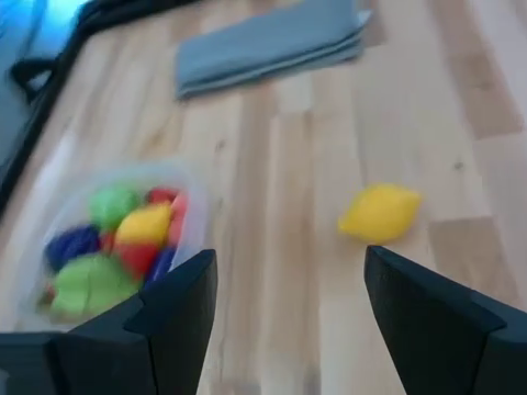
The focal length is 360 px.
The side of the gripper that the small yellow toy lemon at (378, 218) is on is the right.
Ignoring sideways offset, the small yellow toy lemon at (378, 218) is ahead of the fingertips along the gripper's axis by 14.6 centimetres.
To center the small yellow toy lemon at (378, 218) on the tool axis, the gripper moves 7.9 centimetres right and 4.6 centimetres down.
